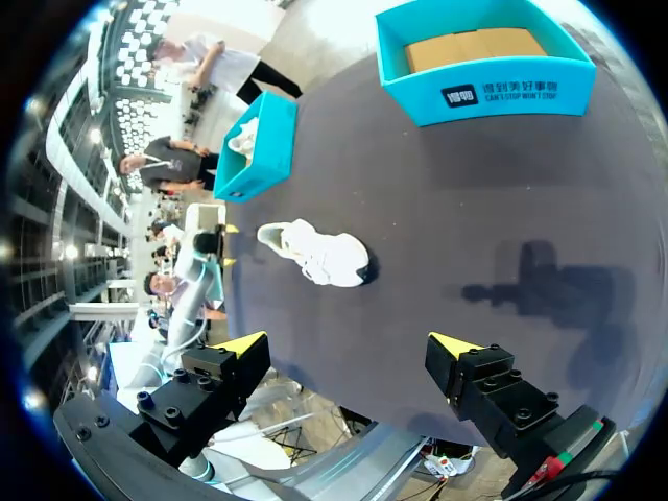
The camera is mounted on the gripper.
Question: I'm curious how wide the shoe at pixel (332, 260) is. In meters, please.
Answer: 0.092 m

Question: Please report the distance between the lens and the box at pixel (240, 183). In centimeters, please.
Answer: 63.5 cm

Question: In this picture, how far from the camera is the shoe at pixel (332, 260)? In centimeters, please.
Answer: 40.6 cm

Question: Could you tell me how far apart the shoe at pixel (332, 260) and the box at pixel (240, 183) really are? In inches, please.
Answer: 18.5 in

